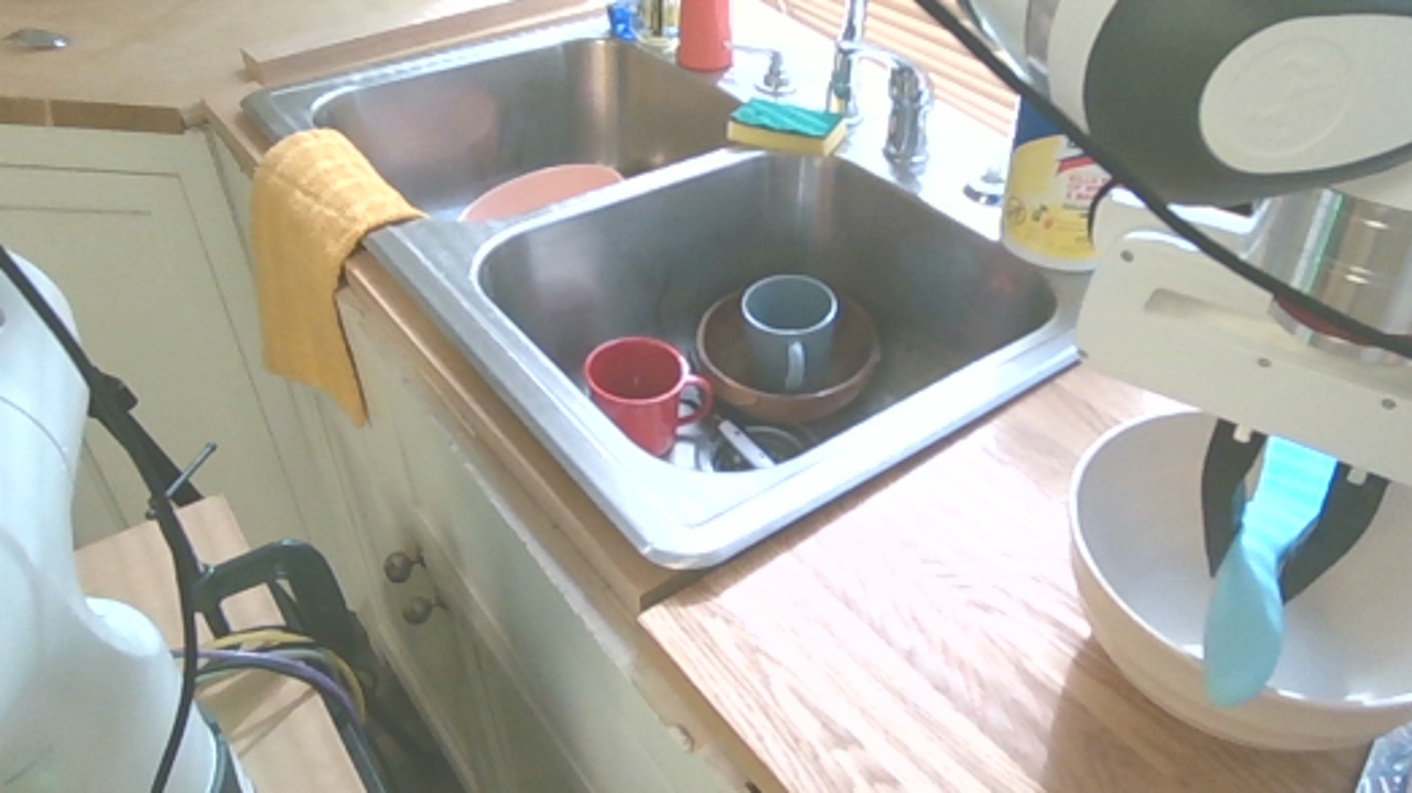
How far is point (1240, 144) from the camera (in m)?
0.28
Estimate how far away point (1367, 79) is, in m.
0.27
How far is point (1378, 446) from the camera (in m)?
0.40
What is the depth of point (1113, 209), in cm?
43.2
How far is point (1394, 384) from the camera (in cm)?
38.2
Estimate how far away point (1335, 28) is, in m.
0.26
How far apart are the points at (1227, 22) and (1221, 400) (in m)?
0.21
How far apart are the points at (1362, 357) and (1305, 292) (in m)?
0.05
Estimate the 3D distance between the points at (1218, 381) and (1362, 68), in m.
0.18
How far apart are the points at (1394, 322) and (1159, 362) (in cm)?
10.2
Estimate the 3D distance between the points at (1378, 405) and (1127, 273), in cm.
10.1
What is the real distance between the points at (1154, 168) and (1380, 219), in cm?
9.3
